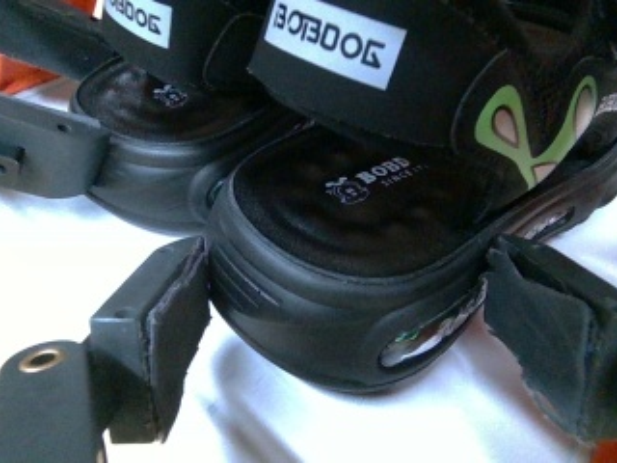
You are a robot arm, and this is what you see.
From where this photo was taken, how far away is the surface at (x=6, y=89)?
It's 17.1 cm away.
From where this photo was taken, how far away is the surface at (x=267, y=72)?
It's 8.2 cm away.
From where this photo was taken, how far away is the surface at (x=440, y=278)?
It's 9.2 cm away.
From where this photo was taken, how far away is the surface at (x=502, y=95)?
It's 8.1 cm away.
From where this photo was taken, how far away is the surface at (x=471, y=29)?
It's 7.2 cm away.
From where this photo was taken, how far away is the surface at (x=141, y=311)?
It's 6.4 cm away.
